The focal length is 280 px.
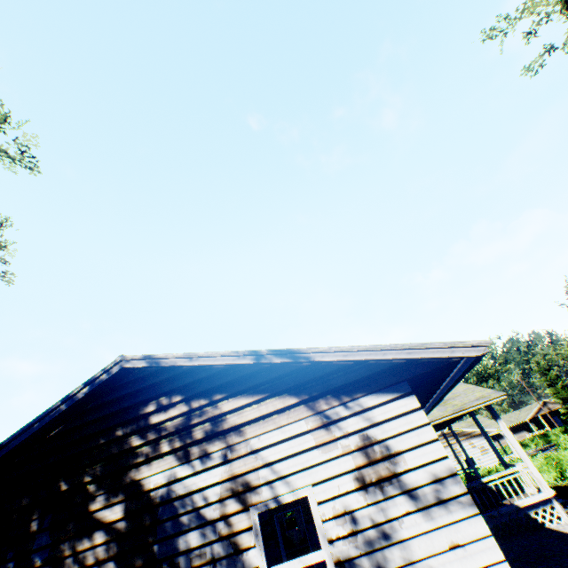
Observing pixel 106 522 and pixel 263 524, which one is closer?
pixel 106 522

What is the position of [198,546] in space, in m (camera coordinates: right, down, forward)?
(-1.31, 4.02, 4.36)

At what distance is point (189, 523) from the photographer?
454 cm

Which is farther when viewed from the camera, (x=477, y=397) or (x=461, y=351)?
(x=477, y=397)

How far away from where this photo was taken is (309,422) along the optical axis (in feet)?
16.1

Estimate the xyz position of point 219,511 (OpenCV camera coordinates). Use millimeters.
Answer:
(-1027, 3632, 4531)

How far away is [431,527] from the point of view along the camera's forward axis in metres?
3.84

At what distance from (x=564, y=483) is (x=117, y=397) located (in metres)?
28.1

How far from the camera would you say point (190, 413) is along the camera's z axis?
5.52 m

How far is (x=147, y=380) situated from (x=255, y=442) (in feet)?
9.22

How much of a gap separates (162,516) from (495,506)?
1411 centimetres

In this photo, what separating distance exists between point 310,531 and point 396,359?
37.8 feet

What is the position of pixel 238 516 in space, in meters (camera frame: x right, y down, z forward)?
(-0.71, 3.63, 4.44)

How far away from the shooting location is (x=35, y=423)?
18.4 feet

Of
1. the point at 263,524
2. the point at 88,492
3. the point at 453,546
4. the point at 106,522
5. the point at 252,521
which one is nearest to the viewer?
the point at 453,546

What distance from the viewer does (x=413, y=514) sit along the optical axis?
3959mm

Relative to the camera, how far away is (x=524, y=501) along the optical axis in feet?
35.1

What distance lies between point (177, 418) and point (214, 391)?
2.75 ft

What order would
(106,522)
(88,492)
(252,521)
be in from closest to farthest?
1. (252,521)
2. (106,522)
3. (88,492)

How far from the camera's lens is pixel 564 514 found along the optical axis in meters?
10.4

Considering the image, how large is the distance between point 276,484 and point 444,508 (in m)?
2.42

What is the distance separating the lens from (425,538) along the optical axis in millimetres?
3801

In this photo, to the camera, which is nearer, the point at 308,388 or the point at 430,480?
the point at 430,480
